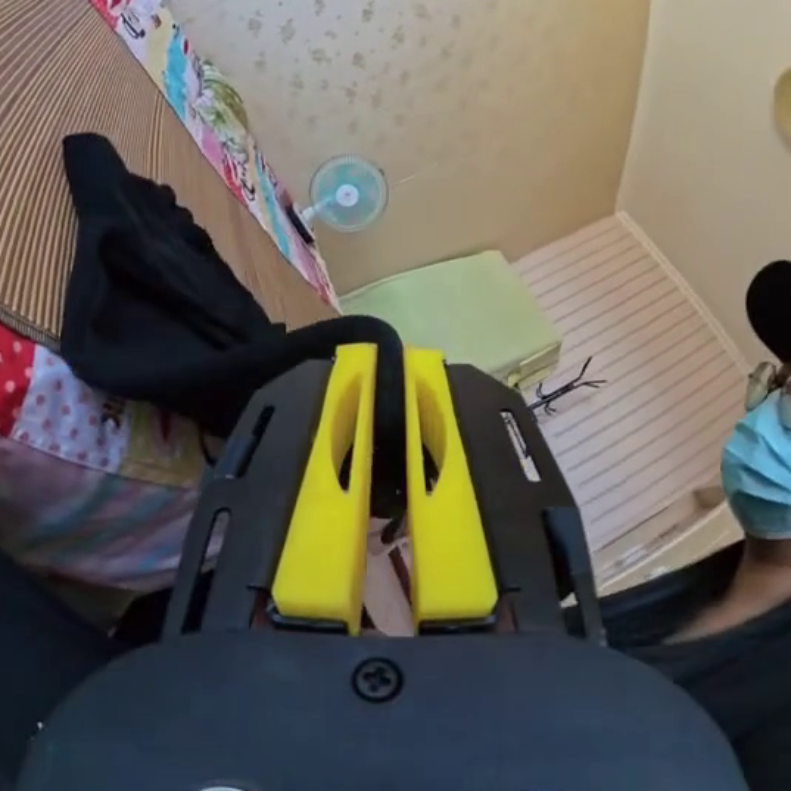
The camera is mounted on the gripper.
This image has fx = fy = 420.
To pick up the fan, how wide is it across in feet?

Approximately 1.4 feet

What's the depth of the fan in this frame in feet?

Approximately 7.2 feet

